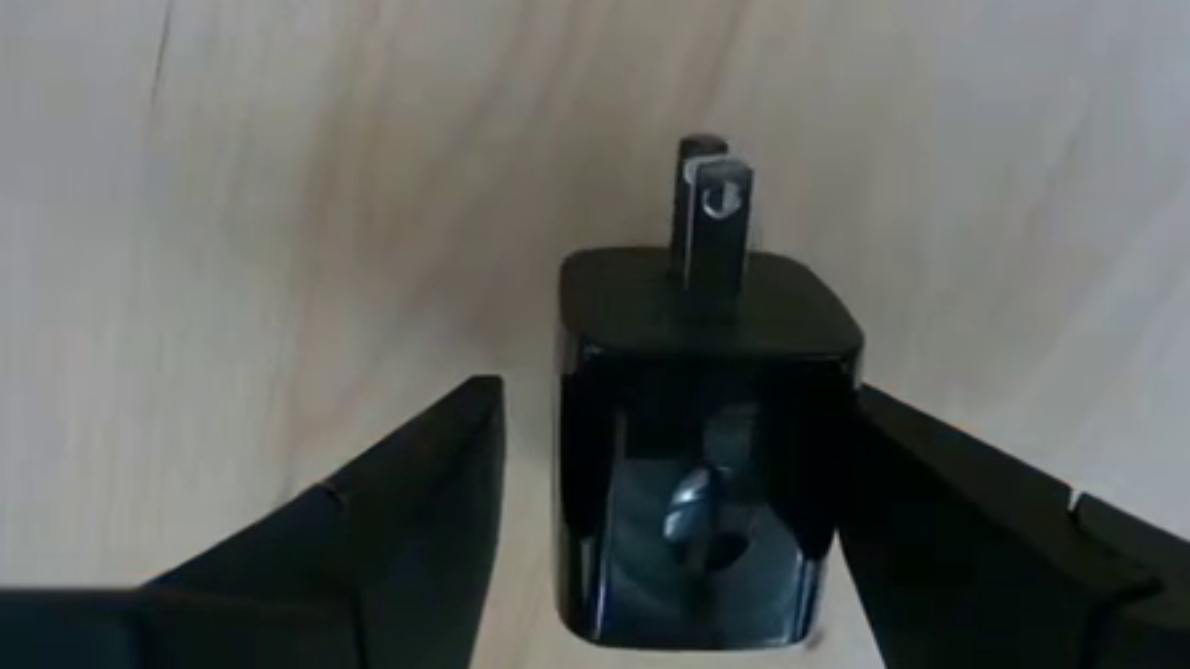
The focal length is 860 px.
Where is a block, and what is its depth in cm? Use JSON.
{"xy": [707, 442], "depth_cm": 9.2}
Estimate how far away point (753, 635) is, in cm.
9.9
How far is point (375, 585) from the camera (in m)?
0.060
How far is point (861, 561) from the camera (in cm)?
9.1
